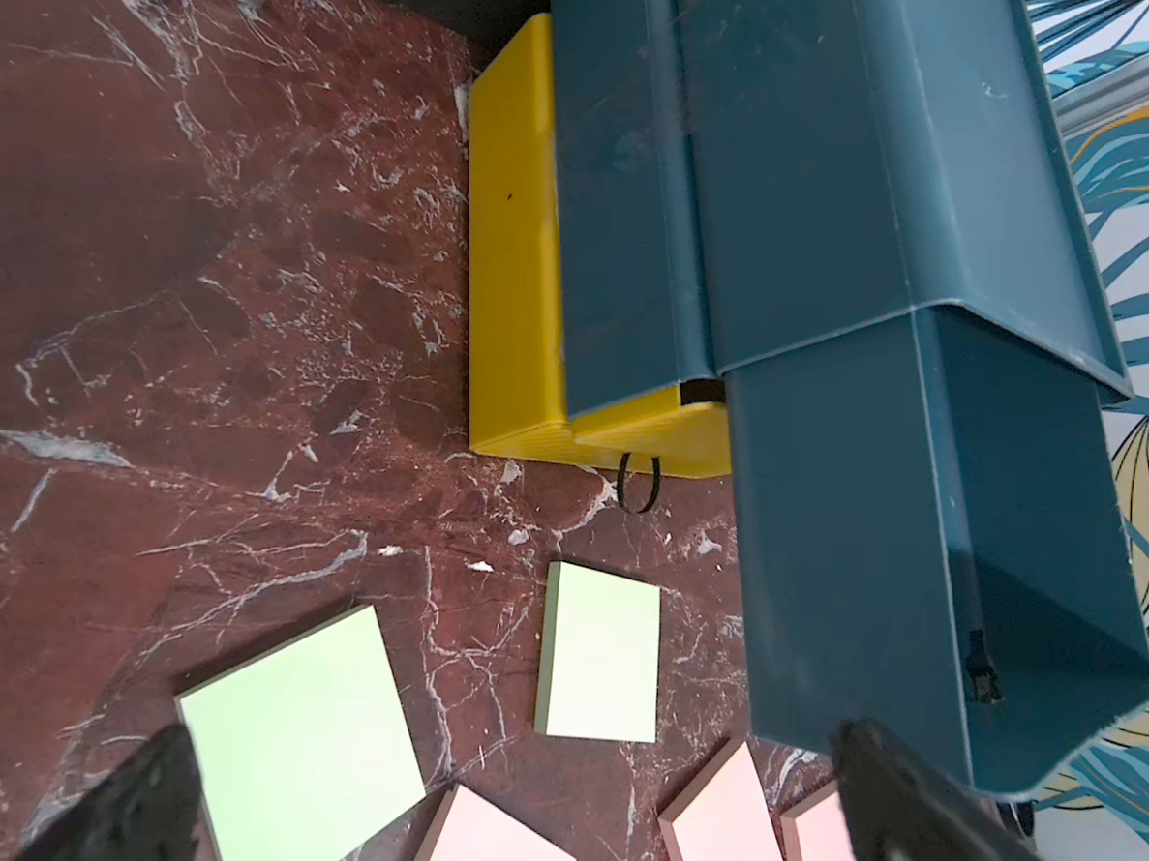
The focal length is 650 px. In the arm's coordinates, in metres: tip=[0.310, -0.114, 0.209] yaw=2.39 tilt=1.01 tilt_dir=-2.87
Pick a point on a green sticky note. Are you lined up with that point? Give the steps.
Green sticky note: at (297, 727)
Where the gripper would land if lowered vertically: (181, 677)
Gap right in the picture: about 0.041 m
Gap up in the picture: about -0.018 m
Picture right, in the arm's axes = (cos(yaw), sin(yaw)) = (cos(2.39), sin(2.39)) = (-0.731, 0.683)
Picture up, in the arm's axes = (-sin(yaw), cos(yaw)) = (-0.683, -0.731)
Move = gap right * picture right + gap up * picture up = 0.041 * (-0.731, 0.683) + (-0.018) * (-0.683, -0.731) = (-0.018, 0.041) m
New position = tip + move = (0.310, -0.114) + (-0.018, 0.041) = (0.292, -0.073) m
Length of the move = sqrt((-0.018)^2 + 0.041^2) = 0.045 m
Lined up (within 0.02 m)? 0.045 >= 0.02, so no
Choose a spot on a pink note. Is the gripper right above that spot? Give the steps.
Pink note: at (716, 823)
Where the gripper would land if lowered vertically: (181, 677)
Gap right in the picture: about 0.289 m
Gap up in the picture: about -0.084 m
Picture right, in the arm's axes = (cos(yaw), sin(yaw)) = (cos(2.39), sin(2.39)) = (-0.731, 0.683)
Picture up, in the arm's axes = (-sin(yaw), cos(yaw)) = (-0.683, -0.731)
Move = gap right * picture right + gap up * picture up = 0.289 * (-0.731, 0.683) + (-0.084) * (-0.683, -0.731) = (-0.154, 0.259) m
New position = tip + move = (0.310, -0.114) + (-0.154, 0.259) = (0.156, 0.145) m
Length of the move = sqrt((-0.154)^2 + 0.259^2) = 0.301 m
Lined up (within 0.02 m)? 0.301 >= 0.02, so no
